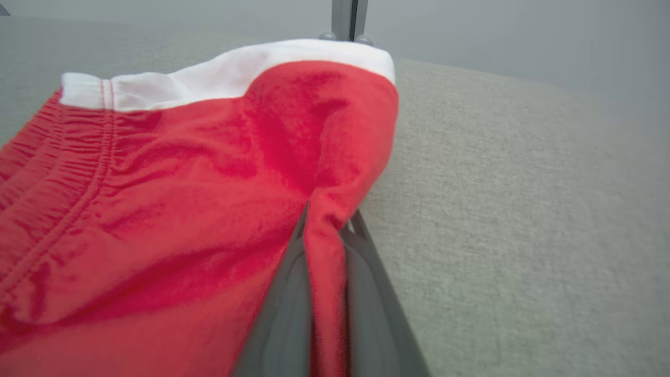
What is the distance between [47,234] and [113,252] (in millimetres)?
38

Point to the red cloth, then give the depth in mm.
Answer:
(182, 199), 129 mm

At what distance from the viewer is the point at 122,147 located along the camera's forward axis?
0.149 m

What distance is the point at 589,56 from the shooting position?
0.400 m

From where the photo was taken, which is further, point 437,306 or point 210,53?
point 210,53

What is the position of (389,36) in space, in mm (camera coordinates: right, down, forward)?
(106, -275, 466)

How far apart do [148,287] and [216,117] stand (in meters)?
0.101

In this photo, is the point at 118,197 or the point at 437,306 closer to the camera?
the point at 437,306

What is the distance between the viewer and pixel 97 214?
126 mm

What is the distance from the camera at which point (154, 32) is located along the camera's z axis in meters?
0.237

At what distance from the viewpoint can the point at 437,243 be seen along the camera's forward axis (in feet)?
0.383

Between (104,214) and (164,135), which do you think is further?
(164,135)

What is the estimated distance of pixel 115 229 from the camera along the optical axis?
4.79 inches

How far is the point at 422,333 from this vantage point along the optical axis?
0.315ft

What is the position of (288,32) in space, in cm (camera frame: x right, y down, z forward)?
(-8.5, -30.3, 50.0)

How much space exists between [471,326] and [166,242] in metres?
0.135

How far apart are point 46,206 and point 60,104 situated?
8.1cm

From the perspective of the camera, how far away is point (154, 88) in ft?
0.558
